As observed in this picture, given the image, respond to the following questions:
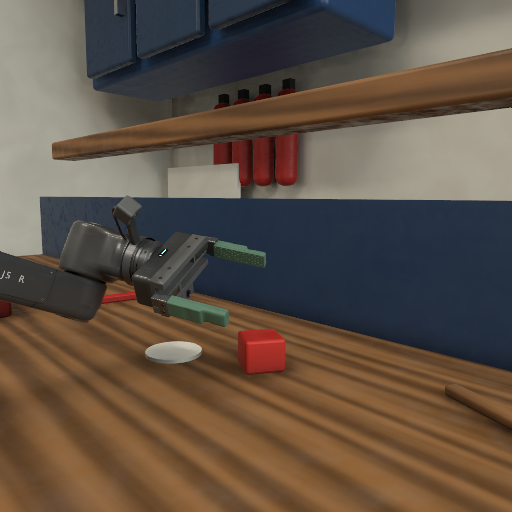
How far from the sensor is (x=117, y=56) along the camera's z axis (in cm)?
296.4

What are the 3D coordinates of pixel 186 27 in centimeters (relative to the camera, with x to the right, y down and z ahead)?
(-37.1, -122.1, 243.3)

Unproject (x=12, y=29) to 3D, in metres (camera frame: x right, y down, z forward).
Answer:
(-1.681, -1.564, 3.144)

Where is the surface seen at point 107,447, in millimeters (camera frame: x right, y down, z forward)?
(-150, 194, 461)

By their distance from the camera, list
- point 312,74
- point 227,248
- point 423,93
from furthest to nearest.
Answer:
point 312,74 → point 423,93 → point 227,248

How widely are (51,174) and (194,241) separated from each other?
3.214m

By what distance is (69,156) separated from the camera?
175.2 cm

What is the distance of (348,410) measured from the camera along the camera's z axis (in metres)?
0.545

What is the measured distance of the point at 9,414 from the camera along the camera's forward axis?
529 mm

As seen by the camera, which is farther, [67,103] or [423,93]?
[67,103]

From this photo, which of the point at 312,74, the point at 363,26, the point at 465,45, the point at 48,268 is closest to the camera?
the point at 48,268

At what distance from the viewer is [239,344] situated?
0.684 m

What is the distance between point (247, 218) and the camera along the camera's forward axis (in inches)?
41.11

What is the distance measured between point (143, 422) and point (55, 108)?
343.9 centimetres

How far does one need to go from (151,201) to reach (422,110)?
0.812 metres

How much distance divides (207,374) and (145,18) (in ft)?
8.695

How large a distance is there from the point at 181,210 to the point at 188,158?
2.889m

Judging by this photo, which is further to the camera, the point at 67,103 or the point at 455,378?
the point at 67,103

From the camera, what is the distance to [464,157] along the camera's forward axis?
234.0 cm

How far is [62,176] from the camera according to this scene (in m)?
3.477

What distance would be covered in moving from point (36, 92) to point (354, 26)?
2355 millimetres

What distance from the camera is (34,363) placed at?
0.690 m

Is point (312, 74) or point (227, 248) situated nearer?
point (227, 248)
